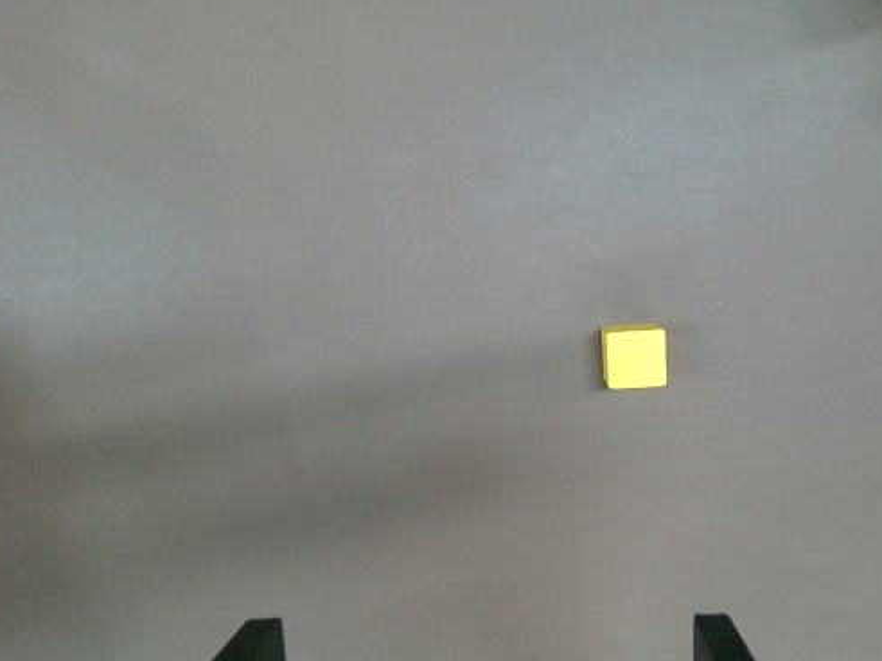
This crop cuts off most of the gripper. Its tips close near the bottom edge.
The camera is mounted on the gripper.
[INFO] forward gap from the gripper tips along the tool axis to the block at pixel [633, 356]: 16.9 inches
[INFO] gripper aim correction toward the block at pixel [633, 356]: right 3.8 inches, then up 1.1 inches
